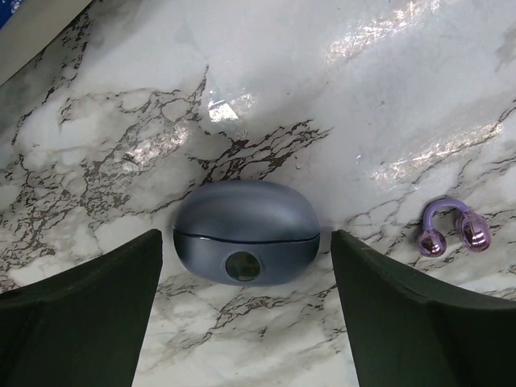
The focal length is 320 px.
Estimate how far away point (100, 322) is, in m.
0.09
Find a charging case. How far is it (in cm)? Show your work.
Position in the image: (247, 233)
Opposite edges: (173, 233), (319, 233)
Span in the image = 319 - 173 = 146 px
Real span ~ 6.0 cm
Distance = focal length * real span / span in the image = 320 * 6.0 / 146 = 13.2 cm
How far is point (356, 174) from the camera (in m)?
0.14
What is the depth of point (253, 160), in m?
0.14
